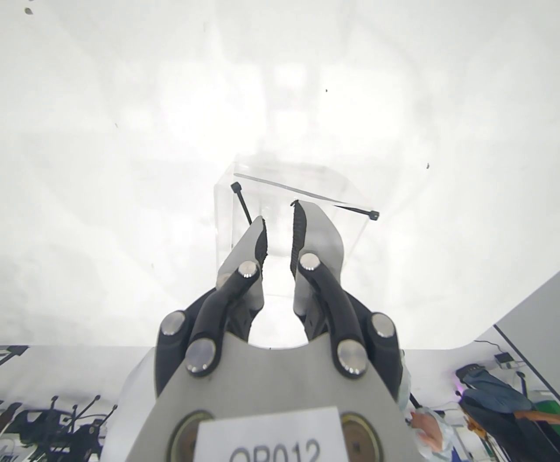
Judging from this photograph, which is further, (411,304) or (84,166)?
(411,304)

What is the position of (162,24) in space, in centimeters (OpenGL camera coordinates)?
(-6.0, 9.9, -9.7)

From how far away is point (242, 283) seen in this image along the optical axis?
79 millimetres

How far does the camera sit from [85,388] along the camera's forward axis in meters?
2.499

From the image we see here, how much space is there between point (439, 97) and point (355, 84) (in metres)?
0.053

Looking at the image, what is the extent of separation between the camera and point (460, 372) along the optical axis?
2367 mm

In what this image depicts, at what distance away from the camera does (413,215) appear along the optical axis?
0.550ft

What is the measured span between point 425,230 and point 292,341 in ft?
0.755

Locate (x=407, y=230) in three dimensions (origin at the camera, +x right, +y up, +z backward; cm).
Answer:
(11.2, -0.8, -17.7)

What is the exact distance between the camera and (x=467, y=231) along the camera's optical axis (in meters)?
0.179

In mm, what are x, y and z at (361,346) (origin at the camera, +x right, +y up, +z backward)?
(23, -37, -58)

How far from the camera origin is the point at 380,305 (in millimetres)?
240

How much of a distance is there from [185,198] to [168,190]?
0.044ft

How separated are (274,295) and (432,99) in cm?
21.6

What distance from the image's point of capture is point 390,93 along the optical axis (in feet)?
0.385

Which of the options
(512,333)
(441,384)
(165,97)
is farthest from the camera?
(441,384)

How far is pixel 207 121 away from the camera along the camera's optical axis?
0.124 metres

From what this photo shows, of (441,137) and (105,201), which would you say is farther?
(105,201)

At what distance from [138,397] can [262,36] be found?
631 millimetres

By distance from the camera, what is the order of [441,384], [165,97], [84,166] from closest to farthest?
[165,97], [84,166], [441,384]

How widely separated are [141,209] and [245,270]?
0.423 feet

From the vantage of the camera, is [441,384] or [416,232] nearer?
[416,232]

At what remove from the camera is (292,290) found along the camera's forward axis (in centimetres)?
22.2
